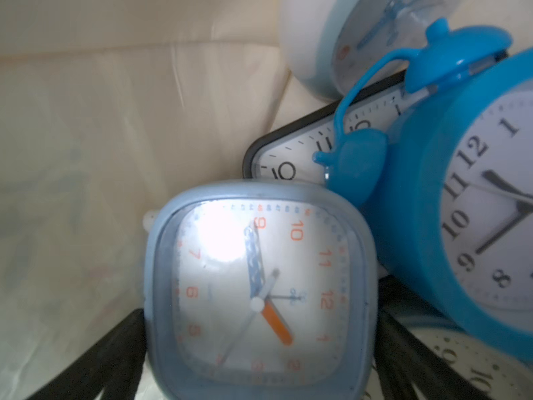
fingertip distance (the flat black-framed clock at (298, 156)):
8.1 cm
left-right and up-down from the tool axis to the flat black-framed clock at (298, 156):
2.1 cm right and 5.0 cm up
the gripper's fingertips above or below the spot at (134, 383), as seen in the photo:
above
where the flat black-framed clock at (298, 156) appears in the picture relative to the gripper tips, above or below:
above
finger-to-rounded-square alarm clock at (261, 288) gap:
1.5 cm
